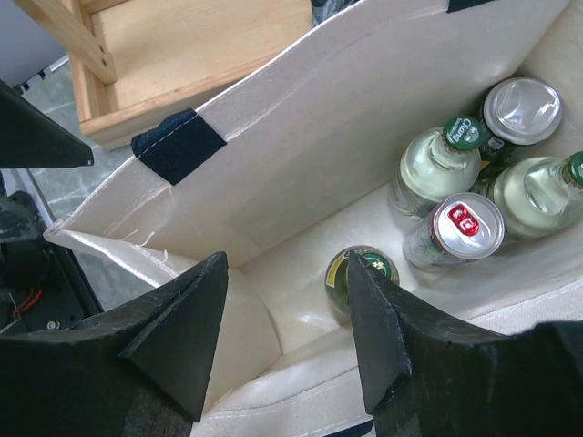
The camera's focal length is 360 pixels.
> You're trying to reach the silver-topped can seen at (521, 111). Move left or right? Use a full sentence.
To line up with the silver-topped can seen at (521, 111), the gripper must shift right.
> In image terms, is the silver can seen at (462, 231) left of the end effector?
no
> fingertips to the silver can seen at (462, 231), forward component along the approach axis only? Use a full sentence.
Measured along the approach axis, the fingertips are short of the silver can seen at (462, 231) by 3 in.
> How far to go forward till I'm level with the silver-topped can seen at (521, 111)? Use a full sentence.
Counting only the direction the gripper points, the silver-topped can seen at (521, 111) is ahead of the jaw tips by 6 in.
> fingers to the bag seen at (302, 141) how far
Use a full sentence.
The distance separating the bag seen at (302, 141) from the fingertips is 4 in.
